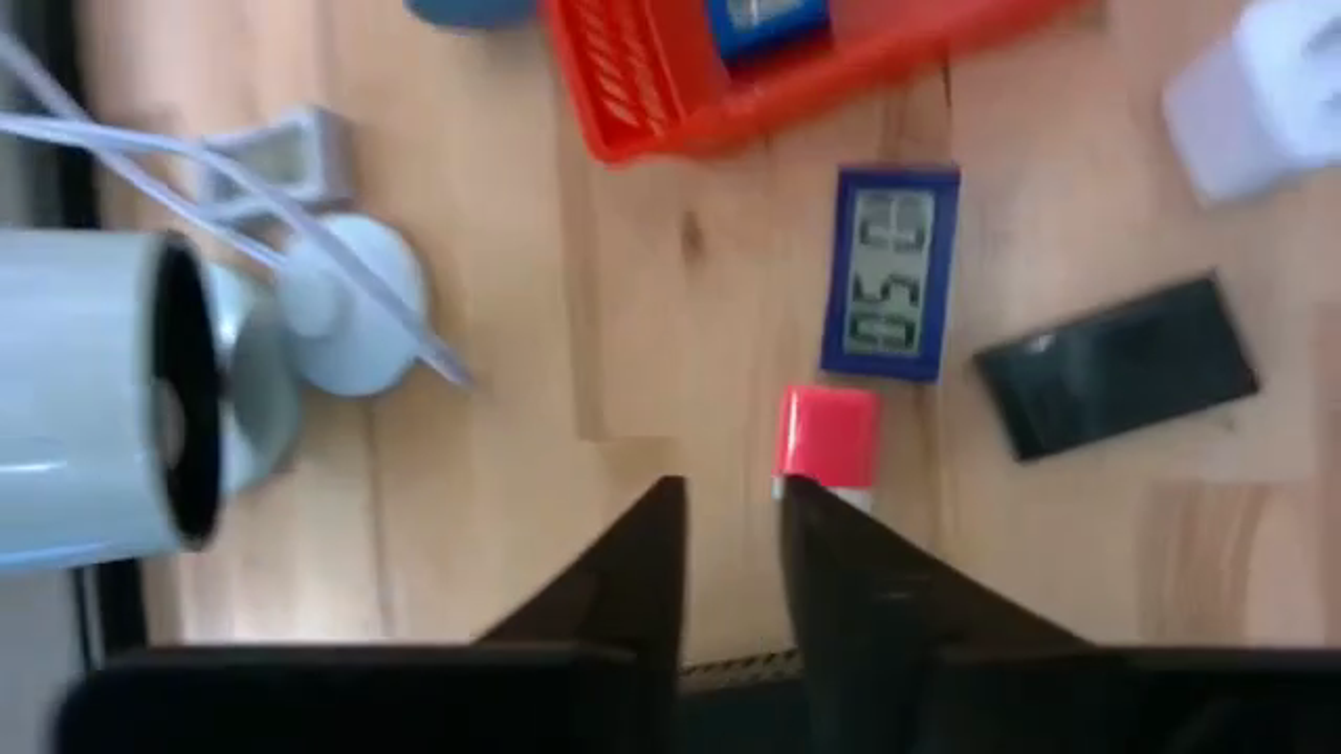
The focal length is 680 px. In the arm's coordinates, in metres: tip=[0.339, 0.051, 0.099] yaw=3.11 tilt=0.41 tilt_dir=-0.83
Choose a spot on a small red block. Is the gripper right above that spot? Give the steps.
Small red block: at (826, 442)
Going straight down, the gripper lands at: (804, 432)
Error right in the picture ~ 0.006 m
Error up in the picture ~ -0.003 m
Picture right, in the arm's axes = (cos(yaw), sin(yaw)) = (cos(3.11), sin(3.11)) = (-1.000, 0.032)
Picture up, in the arm's axes = (-sin(yaw), cos(yaw)) = (-0.032, -1.000)
Move = error right * picture right + error up * picture up = 0.006 * (-1.000, 0.032) + (-0.003) * (-0.032, -1.000) = (-0.006, 0.003) m
New position = tip + move = (0.339, 0.051) + (-0.006, 0.003) = (0.333, 0.054) m
Length of the move = sqrt((-0.006)**2 + 0.003**2) = 0.007 m
Lined up (within 0.02 m)? 0.007 < 0.02, so yes
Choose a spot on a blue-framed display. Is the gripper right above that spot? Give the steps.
Blue-framed display: at (893, 273)
Going straight down, the gripper lands at: (804, 432)
Error right in the picture ~ 0.024 m
Error up in the picture ~ 0.046 m
Picture right, in the arm's axes = (cos(yaw), sin(yaw)) = (cos(3.11), sin(3.11)) = (-1.000, 0.032)
Picture up, in the arm's axes = (-sin(yaw), cos(yaw)) = (-0.032, -1.000)
Move = error right * picture right + error up * picture up = 0.024 * (-1.000, 0.032) + 0.046 * (-0.032, -1.000) = (-0.025, -0.045) m
New position = tip + move = (0.339, 0.051) + (-0.025, -0.045) = (0.314, 0.006) m
Length of the move = sqrt((-0.025)**2 + (-0.045)**2) = 0.051 m
Lined up (within 0.02 m)? 0.051 >= 0.02, so no
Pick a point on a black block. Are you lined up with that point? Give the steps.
Black block: at (1117, 365)
Going straight down, the gripper lands at: (804, 432)
Error right in the picture ~ 0.082 m
Error up in the picture ~ 0.019 m
Picture right, in the arm's axes = (cos(yaw), sin(yaw)) = (cos(3.11), sin(3.11)) = (-1.000, 0.032)
Picture up, in the arm's axes = (-sin(yaw), cos(yaw)) = (-0.032, -1.000)
Move = error right * picture right + error up * picture up = 0.082 * (-1.000, 0.032) + 0.019 * (-0.032, -1.000) = (-0.083, -0.016) m
New position = tip + move = (0.339, 0.051) + (-0.083, -0.016) = (0.256, 0.035) m
Length of the move = sqrt((-0.083)**2 + (-0.016)**2) = 0.085 m
Lined up (within 0.02 m)? 0.085 >= 0.02, so no
